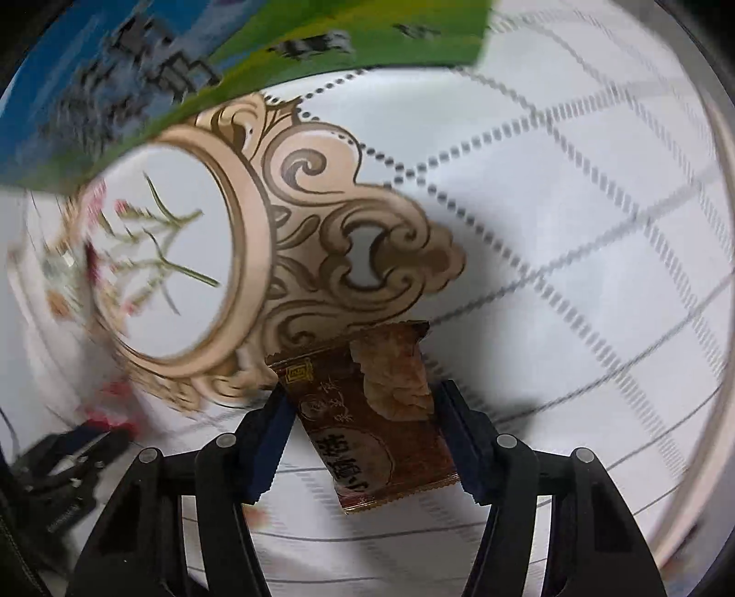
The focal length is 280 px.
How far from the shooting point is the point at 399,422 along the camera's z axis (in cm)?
10.8

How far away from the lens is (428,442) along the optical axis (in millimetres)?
107

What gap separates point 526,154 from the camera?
8.9 cm

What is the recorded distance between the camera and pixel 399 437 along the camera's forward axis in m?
0.108

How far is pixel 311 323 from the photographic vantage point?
120 mm

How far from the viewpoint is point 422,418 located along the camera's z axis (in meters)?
0.107

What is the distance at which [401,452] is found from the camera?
0.108 metres
